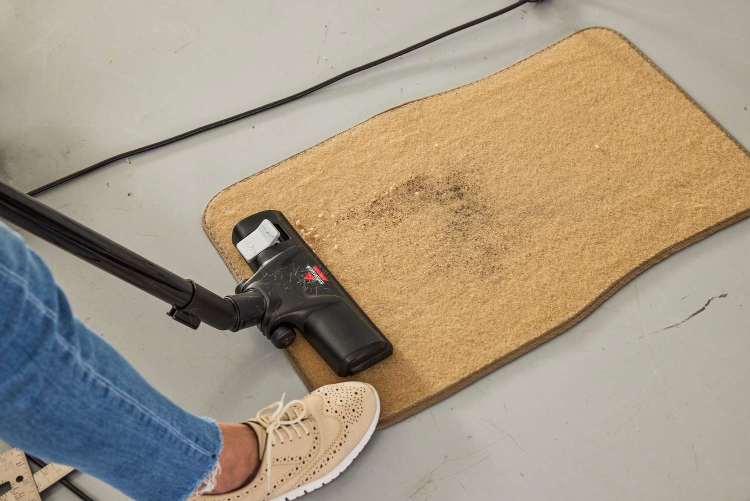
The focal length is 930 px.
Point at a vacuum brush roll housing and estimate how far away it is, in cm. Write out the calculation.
Position in the image: (305, 296)
Edges: (239, 222), (367, 367)
Size in pixels = sqrt((367 - 239)^2 + (367 - 222)^2) = 193 px
Physical size: about 25.0 cm
Depth = focal length * physical size / size in pixels = 930 * 25.0 / 193 = 120.5 cm
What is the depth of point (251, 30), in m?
1.550
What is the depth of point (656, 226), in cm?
129.9
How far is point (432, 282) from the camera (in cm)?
127.2
